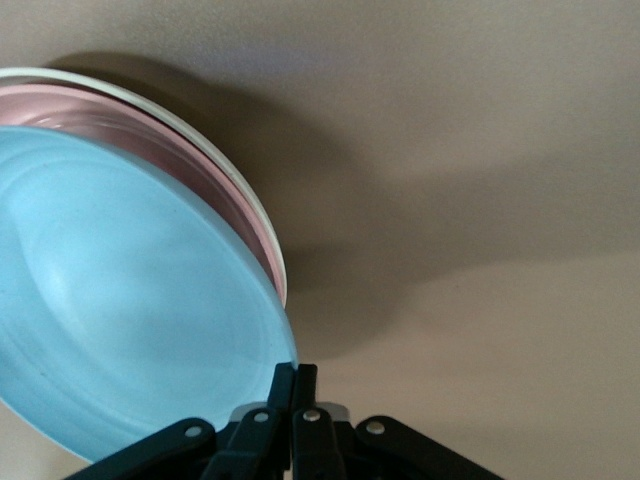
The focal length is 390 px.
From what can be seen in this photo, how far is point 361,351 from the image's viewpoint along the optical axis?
0.257 metres

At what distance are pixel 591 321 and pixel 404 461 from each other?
0.567ft

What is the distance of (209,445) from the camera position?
0.106 meters

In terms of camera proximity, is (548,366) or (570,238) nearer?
(570,238)

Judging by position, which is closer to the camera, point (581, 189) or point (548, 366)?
point (581, 189)

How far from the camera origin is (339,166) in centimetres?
18.2

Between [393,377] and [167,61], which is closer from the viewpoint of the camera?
[167,61]

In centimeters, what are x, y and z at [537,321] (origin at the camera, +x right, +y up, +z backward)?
(12.1, -4.5, -21.7)

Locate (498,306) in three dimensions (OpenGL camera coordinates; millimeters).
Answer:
(99, -36, -216)

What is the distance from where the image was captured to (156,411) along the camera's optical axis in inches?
8.44

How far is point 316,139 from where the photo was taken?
176mm

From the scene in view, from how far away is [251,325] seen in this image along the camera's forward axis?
177mm

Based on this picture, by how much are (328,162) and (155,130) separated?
0.076 m

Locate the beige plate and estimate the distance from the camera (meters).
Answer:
(203, 143), 0.157 meters

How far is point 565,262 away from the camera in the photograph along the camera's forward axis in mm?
192

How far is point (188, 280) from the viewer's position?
0.581ft

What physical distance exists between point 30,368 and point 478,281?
245mm

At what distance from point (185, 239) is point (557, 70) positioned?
0.529 feet
